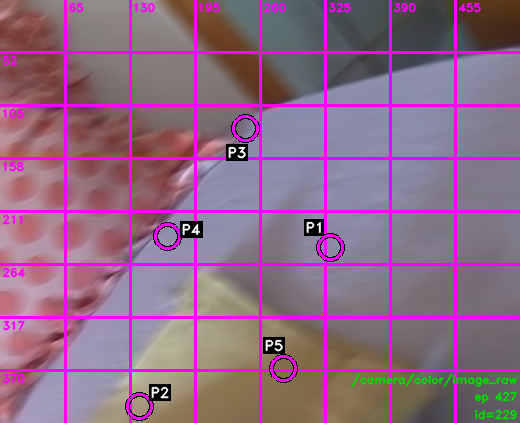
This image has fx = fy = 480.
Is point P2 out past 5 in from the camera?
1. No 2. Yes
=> 2.
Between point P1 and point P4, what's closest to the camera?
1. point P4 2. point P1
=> 2.
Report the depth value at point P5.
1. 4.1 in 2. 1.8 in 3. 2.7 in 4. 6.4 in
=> 4.
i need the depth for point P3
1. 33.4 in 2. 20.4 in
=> 2.
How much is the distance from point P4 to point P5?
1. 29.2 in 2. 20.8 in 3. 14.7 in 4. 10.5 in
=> 4.
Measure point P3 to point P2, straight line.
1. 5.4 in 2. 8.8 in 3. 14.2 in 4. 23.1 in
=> 3.
